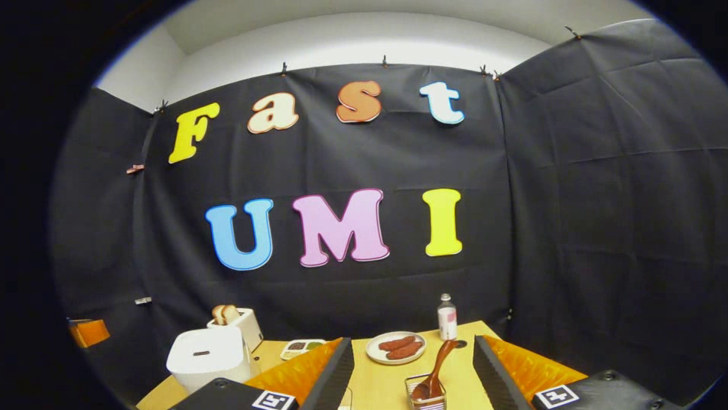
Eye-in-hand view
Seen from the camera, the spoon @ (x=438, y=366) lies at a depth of 14 in.
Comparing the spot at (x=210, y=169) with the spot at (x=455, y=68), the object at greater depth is the spot at (x=455, y=68).
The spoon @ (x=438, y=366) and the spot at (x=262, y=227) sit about 32 in from each other.
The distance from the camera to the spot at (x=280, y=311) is 34 in.
